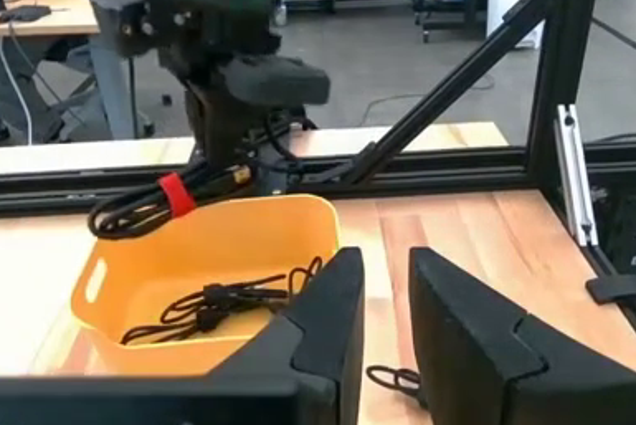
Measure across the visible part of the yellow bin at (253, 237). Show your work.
Real span ≈ 21.0 cm
Edges: (84, 328), (337, 247)
Apparent span = √((337 − 84)² + (328 − 247)²) = 266 px
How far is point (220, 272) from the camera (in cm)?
51.5
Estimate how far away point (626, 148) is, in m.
0.68
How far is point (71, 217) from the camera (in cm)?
62.3
